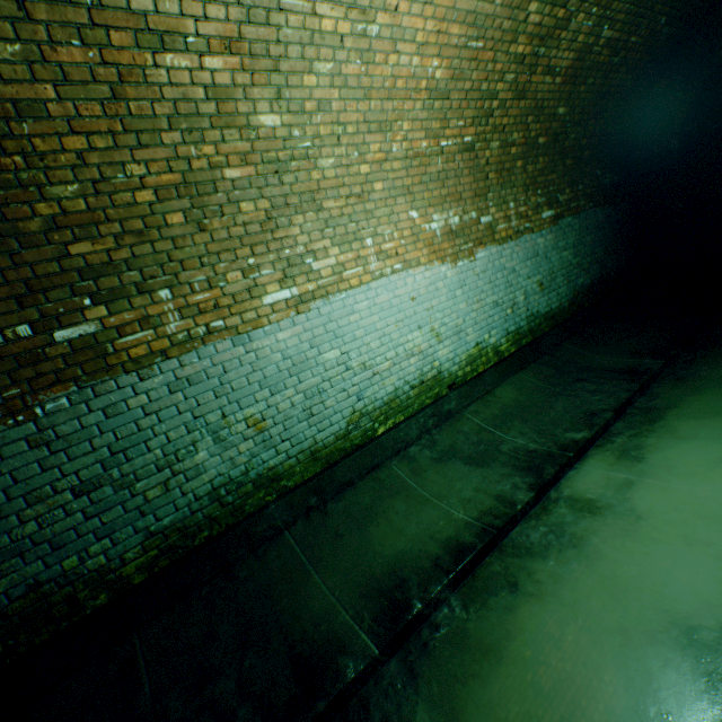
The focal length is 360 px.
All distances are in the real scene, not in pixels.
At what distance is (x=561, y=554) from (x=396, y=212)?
371 centimetres

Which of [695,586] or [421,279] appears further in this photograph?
[421,279]

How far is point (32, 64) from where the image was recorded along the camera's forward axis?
7.04 ft

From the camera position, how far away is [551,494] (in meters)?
3.28

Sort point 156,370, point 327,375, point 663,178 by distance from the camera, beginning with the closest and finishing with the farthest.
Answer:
point 156,370
point 327,375
point 663,178

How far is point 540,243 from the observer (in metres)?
5.94

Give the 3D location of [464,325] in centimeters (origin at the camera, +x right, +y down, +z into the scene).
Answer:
(141, -48, 492)

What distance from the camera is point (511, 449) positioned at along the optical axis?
390cm

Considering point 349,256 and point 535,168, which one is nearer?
point 349,256

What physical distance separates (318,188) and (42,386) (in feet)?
9.40

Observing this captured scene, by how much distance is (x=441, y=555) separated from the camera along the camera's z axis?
112 inches

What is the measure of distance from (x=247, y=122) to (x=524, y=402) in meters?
4.29

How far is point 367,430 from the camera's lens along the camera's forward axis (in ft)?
13.3

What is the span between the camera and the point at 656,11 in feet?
17.4

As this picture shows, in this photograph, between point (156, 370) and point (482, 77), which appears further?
point (482, 77)

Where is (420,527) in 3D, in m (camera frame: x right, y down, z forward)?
(0.52, 1.47, 3.19)

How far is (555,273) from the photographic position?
6.16m

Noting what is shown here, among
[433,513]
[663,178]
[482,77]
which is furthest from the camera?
[663,178]

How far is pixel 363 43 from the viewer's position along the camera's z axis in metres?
3.22

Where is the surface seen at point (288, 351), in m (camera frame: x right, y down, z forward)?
(-0.72, -0.09, 3.57)

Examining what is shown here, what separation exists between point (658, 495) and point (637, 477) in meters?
0.27

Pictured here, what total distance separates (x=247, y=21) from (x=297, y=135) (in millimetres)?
833

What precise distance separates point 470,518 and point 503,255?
3912 mm
